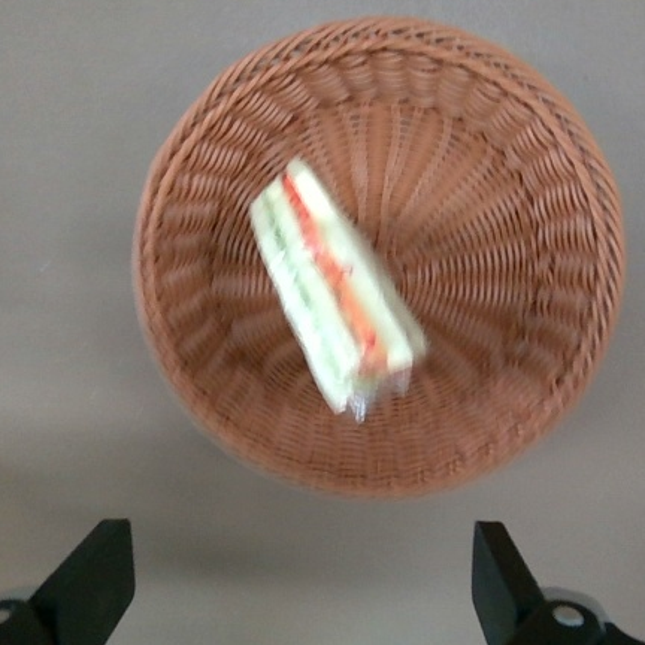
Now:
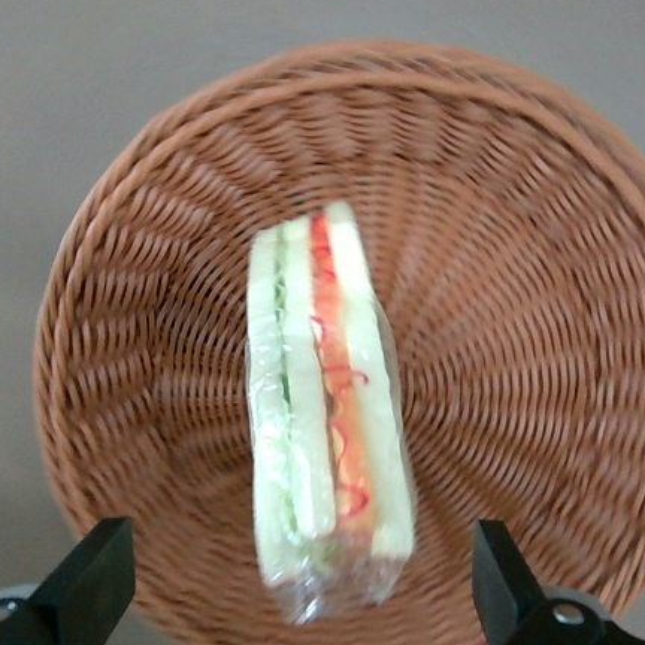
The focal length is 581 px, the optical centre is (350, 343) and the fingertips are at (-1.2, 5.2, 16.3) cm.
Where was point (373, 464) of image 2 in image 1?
[371, 318]
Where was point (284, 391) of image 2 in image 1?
[304, 297]
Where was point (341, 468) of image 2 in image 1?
[354, 329]
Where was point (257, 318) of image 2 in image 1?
[272, 258]
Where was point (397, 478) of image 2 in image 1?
[389, 319]
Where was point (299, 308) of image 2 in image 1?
[294, 242]
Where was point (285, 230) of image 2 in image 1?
[269, 193]
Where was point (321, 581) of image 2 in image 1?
[365, 394]
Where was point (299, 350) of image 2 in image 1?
[303, 269]
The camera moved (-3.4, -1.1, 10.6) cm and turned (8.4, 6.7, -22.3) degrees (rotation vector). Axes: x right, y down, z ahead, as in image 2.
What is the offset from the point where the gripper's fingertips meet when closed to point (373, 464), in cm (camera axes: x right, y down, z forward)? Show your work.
In image 1: (371, 318)
Lens distortion: small
Without the rotation = (371, 318) rotated by (-8.4, -6.7, 22.3) degrees = (296, 398)
Shift in x = 296 - 373 = -77 px
Pixels from centre = 296 - 350 = -54 px
Depth = (focal length * move right - pixels from centre * move ahead) / shift = (581 * (-3.4) - (-54) * 10.6) / (-77) = (-1975.4 - (-572.4)) / (-77) = -1403 / (-77) = 18.2 cm
Right of the camera = (x - centre x) * depth / focal length = (373 - 350) * 18.2 / 581 = 0.7 cm
Down from the camera = (y - centre y) * depth / focal length = (464 - 343) * 18.2 / 581 = 3.8 cm
From the fingertips = (right, down, depth) - fingertips = (0.7, 3.8, 18.2) - (-1.2, 5.2, 16.3) = (1.9, -1.4, 1.9) cm
Between the fingers? no
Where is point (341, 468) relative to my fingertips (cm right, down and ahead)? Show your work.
In image 1: (354, 329)
Lens distortion: small
Without the rotation = (354, 329) rotated by (-8.4, -6.7, 22.3) degrees = (276, 402)
Shift in y = 402 - 468 = -66 px
Pixels from centre = 402 - 343 = 59 px
Depth = (focal length * move down - pixels from centre * move ahead) / shift = (581 * (-1.1) - 59 * 10.6) / (-66) = (-639.1 - 625.4) / (-66) = -1264.5 / (-66) = 19.2 cm
Right of the camera = (x - centre x) * depth / focal length = (341 - 350) * 19.2 / 581 = -0.3 cm
Down from the camera = (y - centre y) * depth / focal length = (468 - 343) * 19.2 / 581 = 4.1 cm
From the fingertips = (right, down, depth) - fingertips = (-0.3, 4.1, 19.2) - (-1.2, 5.2, 16.3) = (0.9, -1.1, 2.9) cm
Between the fingers? no
